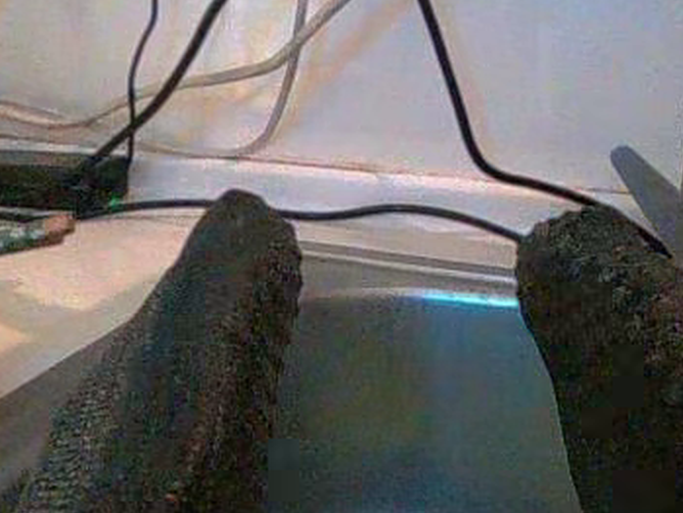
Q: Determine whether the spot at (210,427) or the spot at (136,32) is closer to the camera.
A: The spot at (210,427).
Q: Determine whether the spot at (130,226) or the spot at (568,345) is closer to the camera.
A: The spot at (568,345).
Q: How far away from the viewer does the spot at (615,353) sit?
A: 8.2 centimeters.
